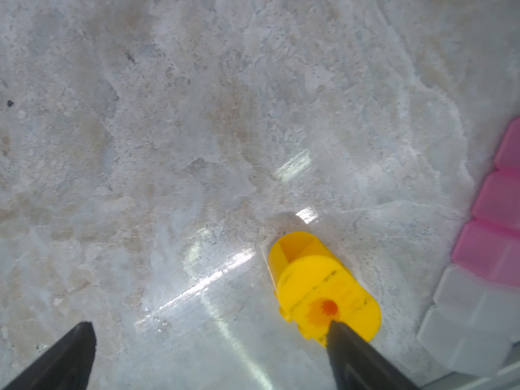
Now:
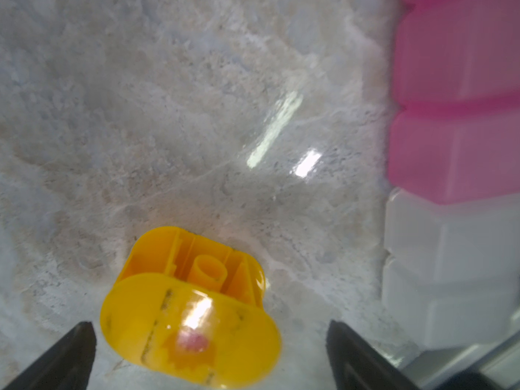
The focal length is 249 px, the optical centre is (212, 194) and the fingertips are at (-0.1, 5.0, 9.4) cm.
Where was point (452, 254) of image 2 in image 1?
[483, 312]
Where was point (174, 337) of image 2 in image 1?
[319, 301]
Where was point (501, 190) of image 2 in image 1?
[519, 284]
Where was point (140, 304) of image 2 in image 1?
[312, 273]
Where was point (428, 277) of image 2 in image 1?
[463, 323]
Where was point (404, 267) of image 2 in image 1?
[442, 315]
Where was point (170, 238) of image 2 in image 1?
[308, 241]
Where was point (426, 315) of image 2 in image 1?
[455, 347]
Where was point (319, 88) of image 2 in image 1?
[434, 190]
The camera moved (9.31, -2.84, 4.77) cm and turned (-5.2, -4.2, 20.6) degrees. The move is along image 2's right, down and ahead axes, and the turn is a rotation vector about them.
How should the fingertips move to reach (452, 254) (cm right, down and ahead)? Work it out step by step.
Same point in image 1: (483, 312)
Lens distortion: small
Without the rotation = (483, 312) rotated by (5.2, 4.2, -20.6) degrees = (543, 184)
Disparity in x = 543 − 452 = 91 px
Pixels from centre = 543 − 212 = 331 px
Depth = (focal length × move right − pixels from centre × move ahead) ÷ disparity = (249 × 9.31 − 331 × 4.77) ÷ 91 = (2318.19 − 1578.87) ÷ 91 = 739.32 ÷ 91 = 8.1 cm
Right of the camera ≈ 7.9 cm
Down from the camera ≈ 1.8 cm
From the fingertips = (right, down, depth) − fingertips = (7.9, 1.8, 8.1) − (-0.1, 5.0, 9.4) = (8.0, -3.2, -1.3) cm
Between the fingers? no
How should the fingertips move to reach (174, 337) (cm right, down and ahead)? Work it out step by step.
Same point in image 1: (319, 301)
Lens distortion: small
Without the rotation = (319, 301) rotated by (5.2, 4.2, -20.6) degrees = (365, 232)
Disparity in x = 365 − 174 = 191 px
Pixels from centre = 365 − 212 = 153 px
Depth = (focal length × move right − pixels from centre × move ahead) ÷ disparity = (249 × 9.31 − 153 × 4.77) ÷ 191 = (2318.19 − 729.81) ÷ 191 = 1588.38 ÷ 191 = 8.3 cm
Right of the camera ≈ -1.3 cm
Down from the camera ≈ 4.5 cm
From the fingertips = (right, down, depth) − fingertips = (-1.3, 4.5, 8.3) − (-0.1, 5.0, 9.4) = (-1.2, -0.5, -1.1) cm
Between the fingers? maybe
